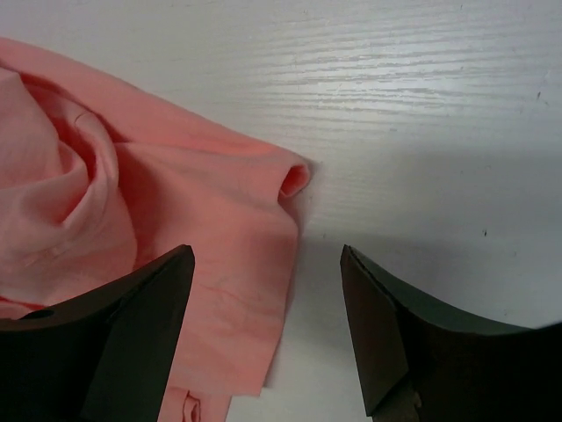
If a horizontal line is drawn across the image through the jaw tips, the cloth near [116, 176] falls above it.
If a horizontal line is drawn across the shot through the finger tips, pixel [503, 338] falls below it.
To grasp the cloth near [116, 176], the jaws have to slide left.
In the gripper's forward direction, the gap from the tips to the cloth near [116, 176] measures 6 centimeters.
